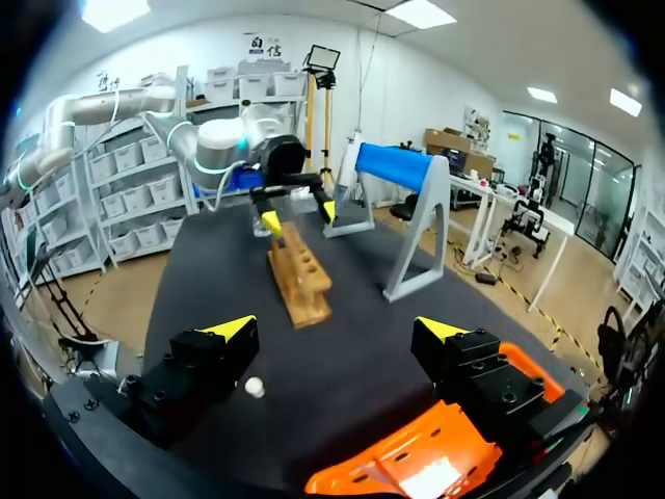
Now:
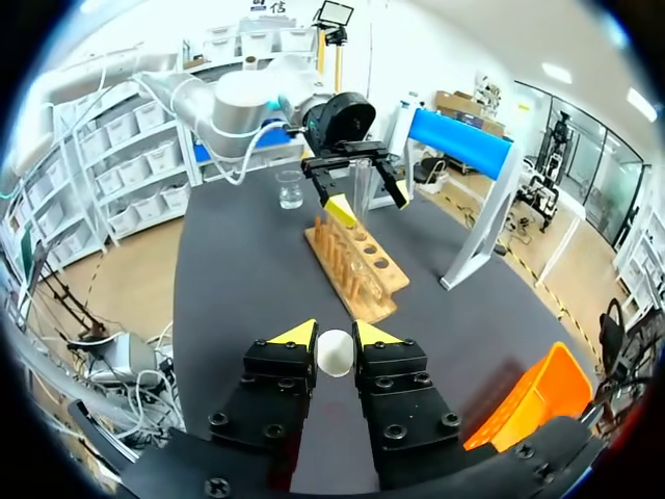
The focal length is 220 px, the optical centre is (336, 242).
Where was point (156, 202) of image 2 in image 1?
[156, 231]
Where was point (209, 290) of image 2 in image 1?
[184, 293]
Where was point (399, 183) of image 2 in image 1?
[327, 204]
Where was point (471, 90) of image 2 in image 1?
[460, 126]
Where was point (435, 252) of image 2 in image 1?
[382, 269]
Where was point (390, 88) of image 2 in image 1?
[379, 128]
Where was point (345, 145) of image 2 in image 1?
[285, 176]
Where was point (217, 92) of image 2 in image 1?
[199, 136]
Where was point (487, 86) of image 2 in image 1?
[476, 120]
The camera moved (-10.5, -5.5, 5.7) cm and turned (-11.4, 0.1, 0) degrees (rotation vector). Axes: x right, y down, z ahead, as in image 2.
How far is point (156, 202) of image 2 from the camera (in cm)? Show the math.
Same point in image 1: (156, 231)
Lens distortion: too large to triangulate
Depth by eye ≈ 150.1 cm
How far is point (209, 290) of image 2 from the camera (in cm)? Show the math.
Same point in image 1: (184, 293)
Lens distortion: too large to triangulate
Depth by eye ≈ 34.7 cm
